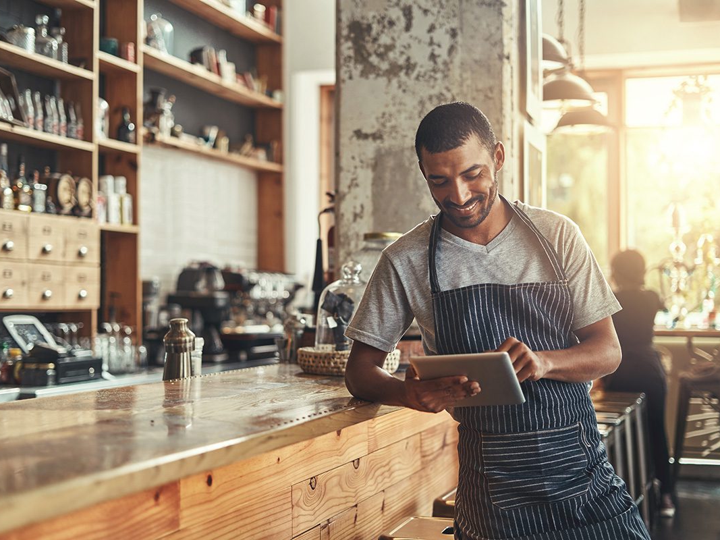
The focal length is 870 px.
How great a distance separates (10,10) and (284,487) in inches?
157

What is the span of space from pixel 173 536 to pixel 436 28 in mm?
2291

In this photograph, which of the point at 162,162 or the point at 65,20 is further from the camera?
the point at 162,162

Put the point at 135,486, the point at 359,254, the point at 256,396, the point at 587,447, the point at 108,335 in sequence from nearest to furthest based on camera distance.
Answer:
the point at 135,486 < the point at 587,447 < the point at 256,396 < the point at 359,254 < the point at 108,335

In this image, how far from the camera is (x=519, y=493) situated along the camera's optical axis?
1635 mm

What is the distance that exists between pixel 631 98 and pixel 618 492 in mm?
6171

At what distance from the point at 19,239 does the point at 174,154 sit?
206cm

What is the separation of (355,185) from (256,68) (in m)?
4.34

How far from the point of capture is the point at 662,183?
284 inches

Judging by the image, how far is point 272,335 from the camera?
6.06 metres

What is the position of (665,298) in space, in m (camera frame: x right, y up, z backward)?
(2.43, -0.22, -6.87)

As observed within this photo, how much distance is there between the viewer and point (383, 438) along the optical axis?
94.5 inches

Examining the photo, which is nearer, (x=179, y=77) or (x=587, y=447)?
(x=587, y=447)

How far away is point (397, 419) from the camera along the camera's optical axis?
248 cm

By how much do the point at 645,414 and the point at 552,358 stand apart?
11.8ft

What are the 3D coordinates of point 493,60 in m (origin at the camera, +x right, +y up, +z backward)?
(0.49, 0.77, -3.18)

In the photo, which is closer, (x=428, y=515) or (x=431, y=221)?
(x=431, y=221)

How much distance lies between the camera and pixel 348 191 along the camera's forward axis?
11.2 feet

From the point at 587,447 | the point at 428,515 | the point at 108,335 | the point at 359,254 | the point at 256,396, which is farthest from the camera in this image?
the point at 108,335

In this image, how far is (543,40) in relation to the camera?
15.8ft

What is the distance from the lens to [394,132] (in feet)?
10.9

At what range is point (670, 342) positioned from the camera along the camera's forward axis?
21.8ft

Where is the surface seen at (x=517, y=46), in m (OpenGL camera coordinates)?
(0.61, 0.87, -3.36)
